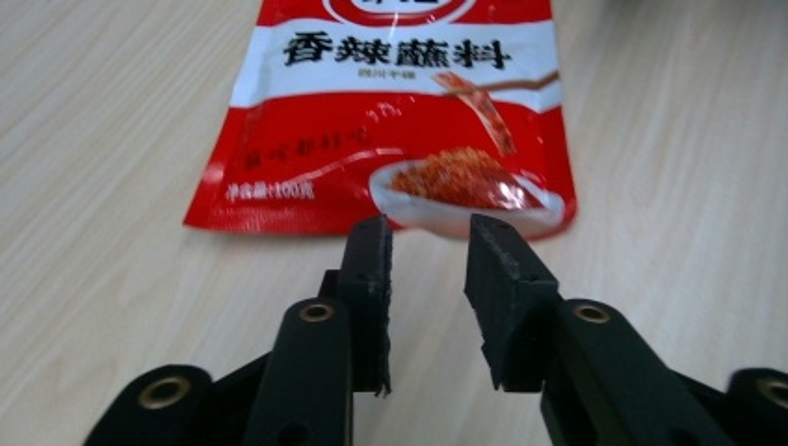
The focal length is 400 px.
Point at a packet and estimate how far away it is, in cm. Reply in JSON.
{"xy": [391, 119], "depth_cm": 17.2}
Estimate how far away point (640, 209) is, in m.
0.17
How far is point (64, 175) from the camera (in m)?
0.20
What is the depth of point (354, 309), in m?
0.08
